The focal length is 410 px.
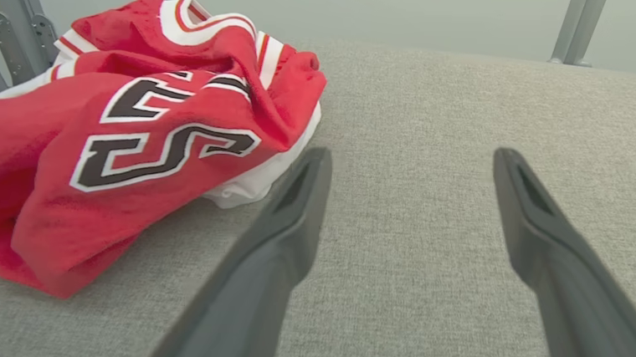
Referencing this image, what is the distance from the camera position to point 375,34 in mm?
749

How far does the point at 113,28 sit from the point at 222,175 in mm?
151

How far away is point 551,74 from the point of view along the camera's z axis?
0.391 metres

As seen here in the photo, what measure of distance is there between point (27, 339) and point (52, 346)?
0.013 metres

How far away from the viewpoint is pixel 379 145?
11.38 inches

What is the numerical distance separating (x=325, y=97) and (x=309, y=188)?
10.19 inches

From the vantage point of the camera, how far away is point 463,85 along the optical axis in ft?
1.171

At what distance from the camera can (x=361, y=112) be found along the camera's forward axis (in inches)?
12.68

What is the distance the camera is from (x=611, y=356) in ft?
0.175

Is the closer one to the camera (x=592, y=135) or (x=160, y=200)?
(x=160, y=200)

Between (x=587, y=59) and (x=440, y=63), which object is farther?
(x=587, y=59)

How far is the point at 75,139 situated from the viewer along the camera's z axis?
0.174m

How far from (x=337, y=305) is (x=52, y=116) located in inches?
5.88

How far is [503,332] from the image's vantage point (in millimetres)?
188

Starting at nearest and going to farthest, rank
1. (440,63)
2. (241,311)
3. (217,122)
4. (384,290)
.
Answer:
(241,311), (217,122), (384,290), (440,63)

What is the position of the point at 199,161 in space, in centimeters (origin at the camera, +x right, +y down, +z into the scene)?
(-5.1, -0.8, 19.3)

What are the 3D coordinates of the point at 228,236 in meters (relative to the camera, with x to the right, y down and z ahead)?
(-0.047, 0.031, 0.238)

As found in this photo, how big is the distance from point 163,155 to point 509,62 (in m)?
0.385

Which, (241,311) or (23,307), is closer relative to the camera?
(241,311)

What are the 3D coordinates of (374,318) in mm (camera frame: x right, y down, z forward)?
(27, 66, 199)

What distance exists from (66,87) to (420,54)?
328 millimetres

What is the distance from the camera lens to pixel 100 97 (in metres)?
0.176

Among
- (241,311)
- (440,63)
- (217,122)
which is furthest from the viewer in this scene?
(440,63)
